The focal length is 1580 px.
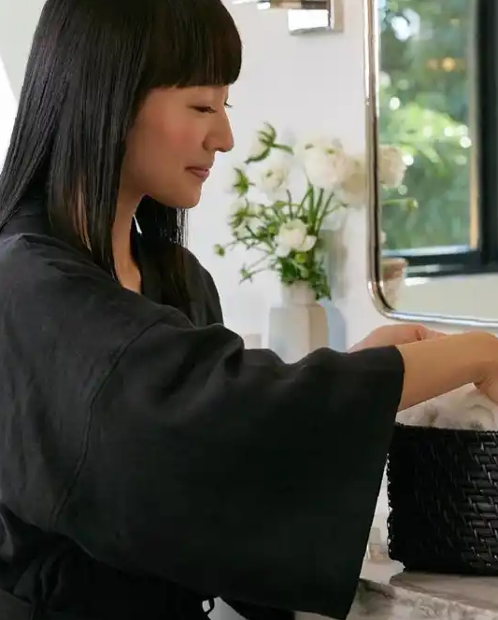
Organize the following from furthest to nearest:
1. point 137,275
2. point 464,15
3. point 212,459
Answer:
point 464,15 > point 137,275 > point 212,459

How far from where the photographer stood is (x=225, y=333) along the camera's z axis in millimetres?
1335

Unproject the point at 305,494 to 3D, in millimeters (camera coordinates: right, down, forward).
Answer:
(47, 153, 1309)

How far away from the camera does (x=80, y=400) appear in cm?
130

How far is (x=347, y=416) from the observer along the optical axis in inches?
51.4

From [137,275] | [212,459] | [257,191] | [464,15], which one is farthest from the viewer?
[257,191]

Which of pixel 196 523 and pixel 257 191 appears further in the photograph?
pixel 257 191

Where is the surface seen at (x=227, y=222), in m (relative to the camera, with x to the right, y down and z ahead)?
(-0.03, -0.13, 2.43)

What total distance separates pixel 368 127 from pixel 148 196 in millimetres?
543

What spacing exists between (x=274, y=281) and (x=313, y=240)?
0.23 metres

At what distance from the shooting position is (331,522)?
1.32 metres

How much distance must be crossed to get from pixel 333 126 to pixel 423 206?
25 centimetres

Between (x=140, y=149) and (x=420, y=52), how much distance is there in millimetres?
640

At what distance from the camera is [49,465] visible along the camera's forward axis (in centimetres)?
132

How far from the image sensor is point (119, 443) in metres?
1.29

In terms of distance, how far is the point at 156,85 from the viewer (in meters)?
1.46

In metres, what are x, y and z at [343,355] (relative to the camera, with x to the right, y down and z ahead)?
(0.08, 0.04, 1.33)

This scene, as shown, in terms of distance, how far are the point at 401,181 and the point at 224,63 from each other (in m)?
0.58

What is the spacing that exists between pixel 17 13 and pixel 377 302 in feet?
3.79

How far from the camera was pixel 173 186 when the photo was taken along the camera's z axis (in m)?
1.52

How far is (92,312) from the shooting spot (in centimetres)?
133

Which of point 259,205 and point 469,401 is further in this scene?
point 259,205
